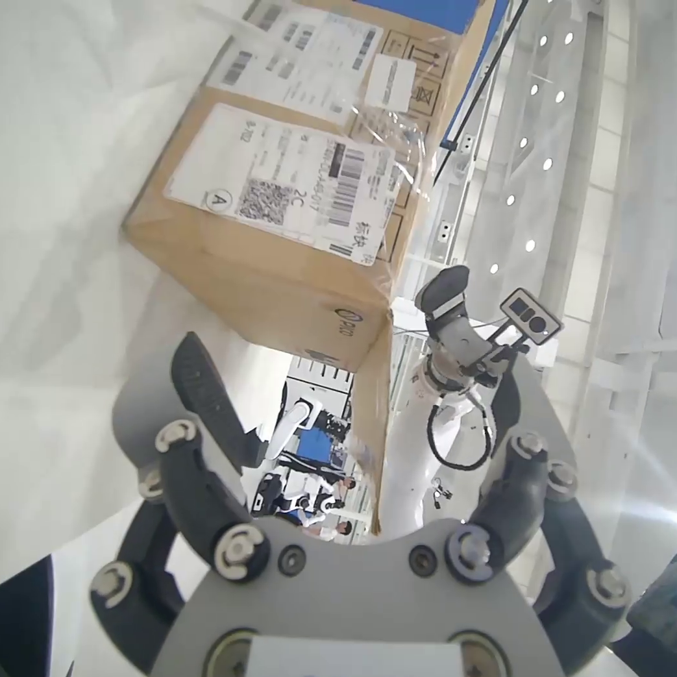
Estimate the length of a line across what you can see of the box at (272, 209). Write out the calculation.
True size ≈ 15.6 cm
Opposite edges: (148, 180), (407, 241)
Size in pixels = √((407 - 148)² + (241 - 180)²) = 266 px
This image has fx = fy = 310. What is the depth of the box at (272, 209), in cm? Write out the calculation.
Depth = focal length · true size / size in pixels = 310 · 15.6 / 266 = 18.2 cm
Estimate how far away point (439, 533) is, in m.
0.06
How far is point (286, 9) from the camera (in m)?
0.21
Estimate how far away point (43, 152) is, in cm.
11.8
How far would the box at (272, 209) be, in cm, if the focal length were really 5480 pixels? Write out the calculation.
Depth = focal length · true size / size in pixels = 5480 · 15.6 / 266 = 321.4 cm
